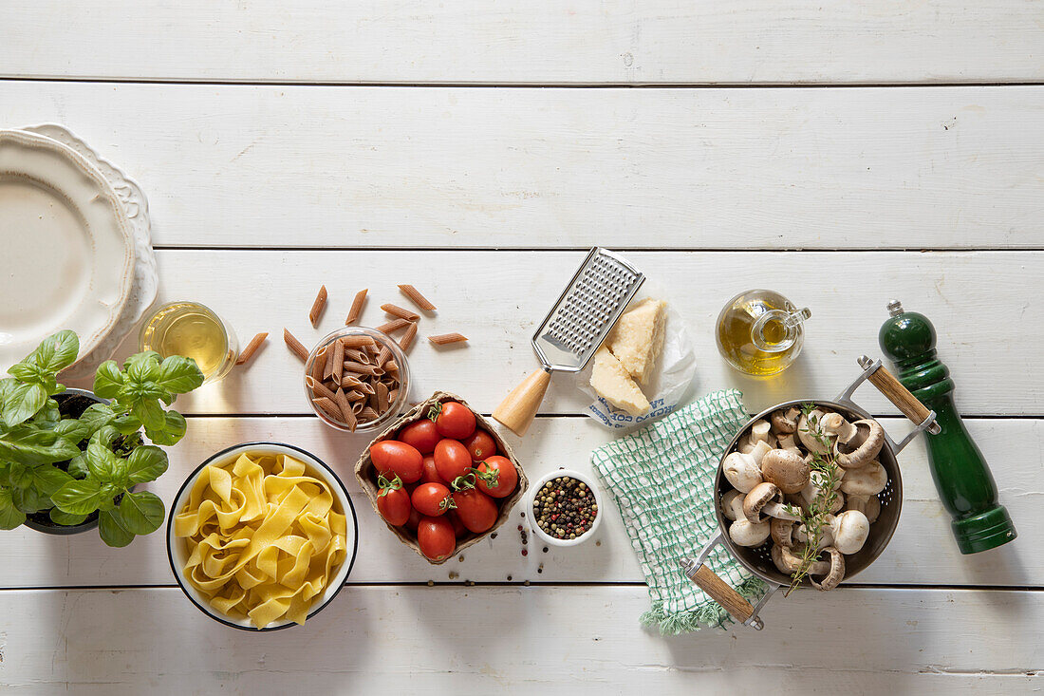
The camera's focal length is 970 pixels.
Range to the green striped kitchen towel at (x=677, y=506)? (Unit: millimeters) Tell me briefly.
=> I'd say 932 millimeters.
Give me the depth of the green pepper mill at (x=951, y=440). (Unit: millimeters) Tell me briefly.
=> Its depth is about 910 millimeters.
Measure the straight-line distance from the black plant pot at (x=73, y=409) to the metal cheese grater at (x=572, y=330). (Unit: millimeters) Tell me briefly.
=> Estimated: 456 millimeters.
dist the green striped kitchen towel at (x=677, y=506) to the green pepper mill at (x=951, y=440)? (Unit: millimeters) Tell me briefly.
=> The distance is about 262 millimeters.
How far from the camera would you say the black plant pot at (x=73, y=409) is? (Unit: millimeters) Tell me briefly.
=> 857 millimeters or so.
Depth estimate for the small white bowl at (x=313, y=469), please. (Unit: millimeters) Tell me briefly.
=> It's 883 millimeters away.
